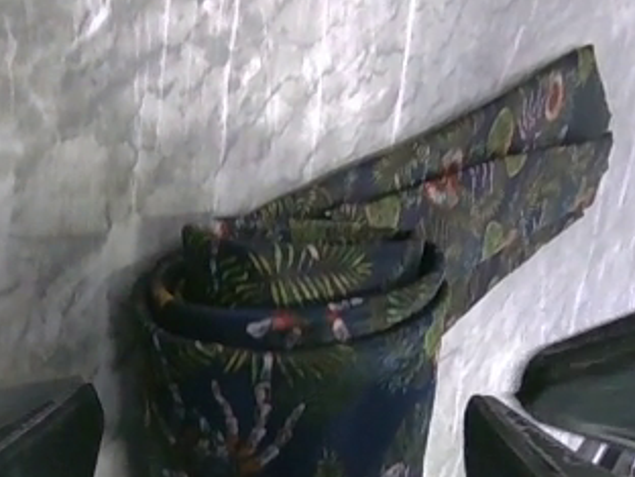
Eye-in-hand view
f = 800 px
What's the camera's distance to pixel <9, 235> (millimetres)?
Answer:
The camera is 133 mm from pixel <9, 235>.
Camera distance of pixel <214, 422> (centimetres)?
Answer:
Somewhere near 13.6 cm.
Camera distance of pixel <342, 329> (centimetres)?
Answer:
13.7 cm, roughly.
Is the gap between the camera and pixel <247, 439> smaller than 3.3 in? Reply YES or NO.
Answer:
NO.
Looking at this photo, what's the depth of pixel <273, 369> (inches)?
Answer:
Looks like 5.2 in.
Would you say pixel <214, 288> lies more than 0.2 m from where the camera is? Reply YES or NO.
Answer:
NO.
